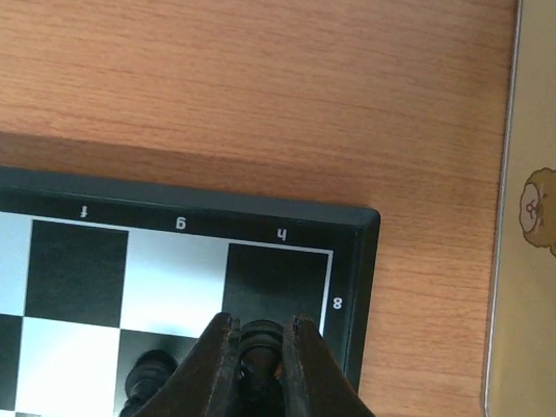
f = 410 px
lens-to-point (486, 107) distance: 14.3 cm
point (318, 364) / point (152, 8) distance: 12.8 cm
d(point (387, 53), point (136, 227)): 10.3 cm
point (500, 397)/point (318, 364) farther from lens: point (500, 397)
